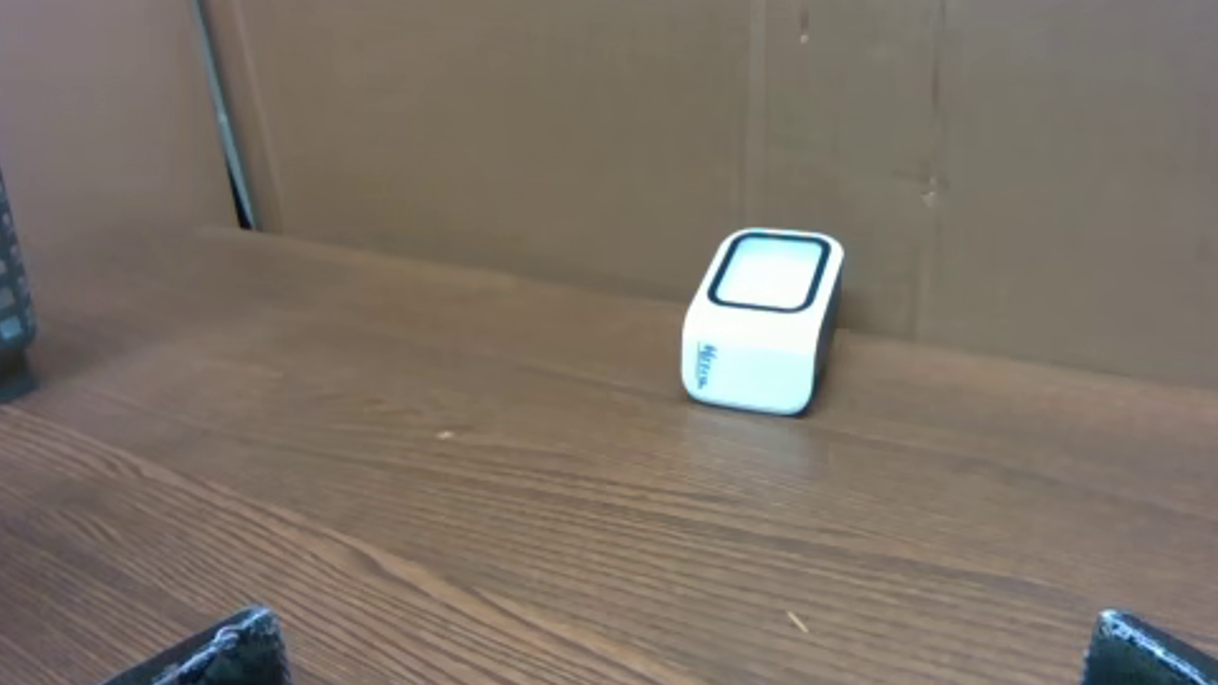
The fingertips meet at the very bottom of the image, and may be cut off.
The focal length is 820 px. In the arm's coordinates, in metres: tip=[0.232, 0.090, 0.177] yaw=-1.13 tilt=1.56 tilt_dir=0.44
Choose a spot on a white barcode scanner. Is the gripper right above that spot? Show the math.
White barcode scanner: at (756, 332)
Going straight down, the gripper lands: below the image
Offset right in the image ≈ 0.041 m
Offset up in the image ≈ 0.408 m
Image right, in the arm's axes = (cos(yaw), sin(yaw)) = (cos(-1.13), sin(-1.13)) = (0.427, -0.904)
Image up, in the arm's axes = (-sin(yaw), cos(yaw)) = (0.904, 0.427)
Move = offset right × image right + offset up × image up = 0.041 × (0.427, -0.904) + 0.408 × (0.904, 0.427) = (0.386, 0.137) m
Goal = tip + move = (0.232, 0.090) + (0.386, 0.137) = (0.618, 0.227) m
Distance to move = √(0.386² + 0.137²) = 0.410 m
Lined up (within 0.02 m)? 0.410 ≥ 0.02, so no
